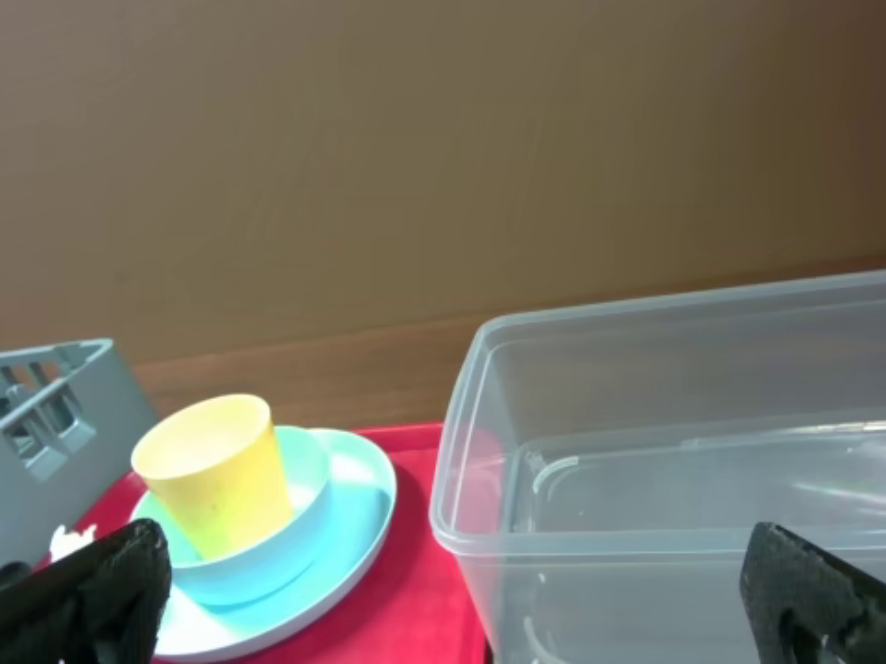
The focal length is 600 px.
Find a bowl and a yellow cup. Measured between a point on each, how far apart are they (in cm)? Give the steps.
Bowl: pixel (233, 580), depth ≈ 30.1 cm
Yellow cup: pixel (209, 469), depth ≈ 29.8 cm
Difference across the image ≈ 5.8 cm
Depth difference = 30.1 − 29.8 = 0.3 cm
Distance = √(difference across the image² + depth difference²) = √(5.8² + 0.3²) = 5.8 cm
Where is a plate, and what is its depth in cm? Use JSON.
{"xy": [205, 633], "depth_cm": 30.5}
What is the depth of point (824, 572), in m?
0.075
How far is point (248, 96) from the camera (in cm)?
55.5
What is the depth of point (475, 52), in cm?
52.2
